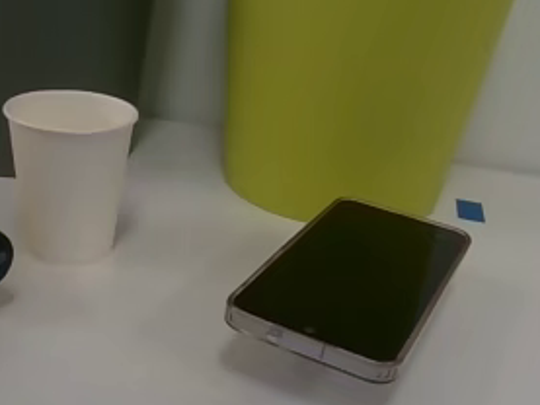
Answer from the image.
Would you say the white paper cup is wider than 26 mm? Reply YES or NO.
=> YES
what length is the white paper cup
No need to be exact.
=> approx. 101 mm
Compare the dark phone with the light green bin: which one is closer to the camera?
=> the dark phone
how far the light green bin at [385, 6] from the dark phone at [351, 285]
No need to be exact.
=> approx. 176 mm
